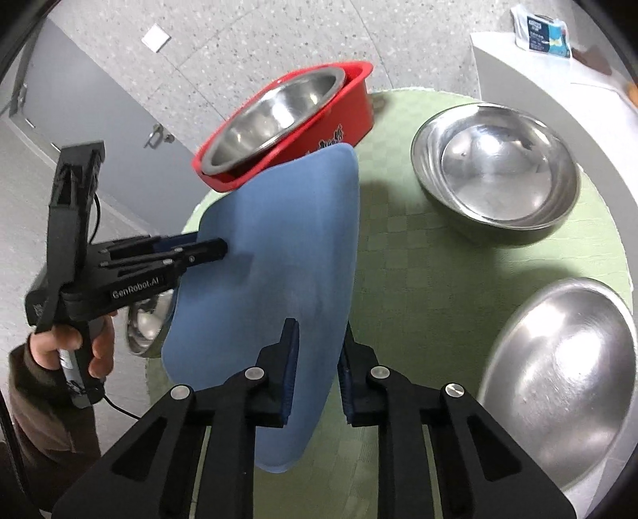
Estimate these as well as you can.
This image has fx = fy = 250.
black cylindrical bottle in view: No
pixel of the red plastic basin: (343, 116)
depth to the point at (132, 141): 81.9 cm
